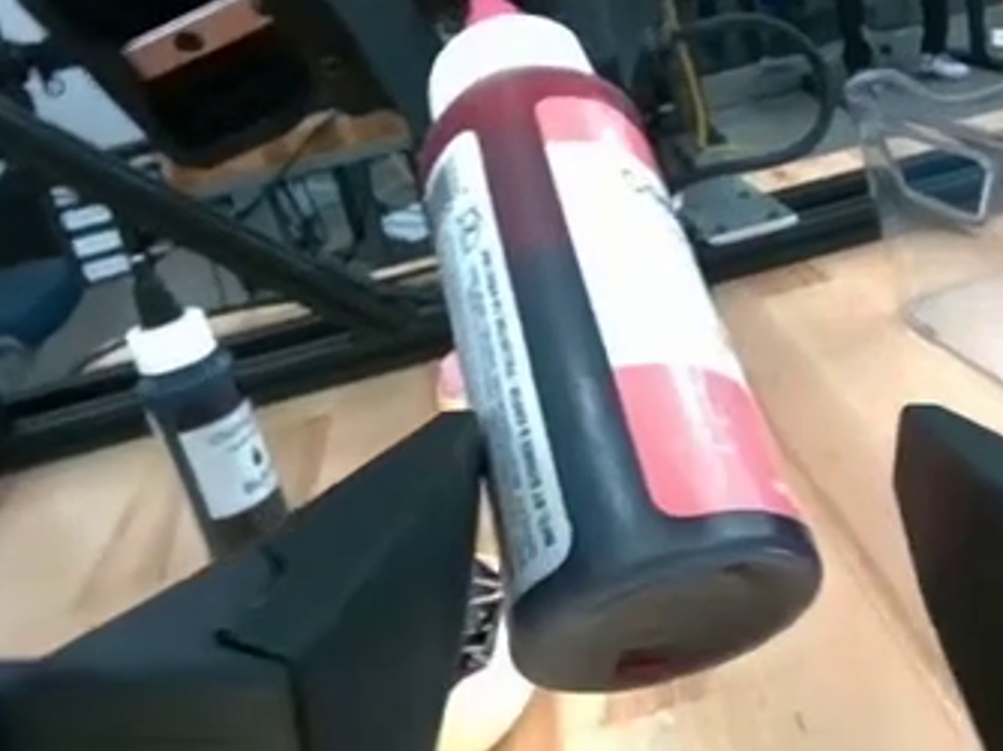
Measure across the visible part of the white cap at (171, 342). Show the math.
True size ≈ 2.7 cm
Edges: (134, 358), (209, 328)
Apparent size = √((209 - 134)² + (358 - 328)²) = 81 px
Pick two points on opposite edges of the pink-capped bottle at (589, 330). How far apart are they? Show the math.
True size ≈ 2.9 cm
Edges: (461, 355), (711, 307)
Apparent size = √((711 - 461)² + (355 - 307)²) = 255 px
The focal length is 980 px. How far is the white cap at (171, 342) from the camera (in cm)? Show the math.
Distance = focal length · true size / apparent size = 980 · 2.7 / 81 = 32.7 cm
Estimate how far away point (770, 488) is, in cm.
9.8
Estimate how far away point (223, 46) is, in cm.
22.0
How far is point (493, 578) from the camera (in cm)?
27.8
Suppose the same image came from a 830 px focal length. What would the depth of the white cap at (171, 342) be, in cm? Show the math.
Distance = focal length · true size / apparent size = 830 · 2.7 / 81 = 27.7 cm
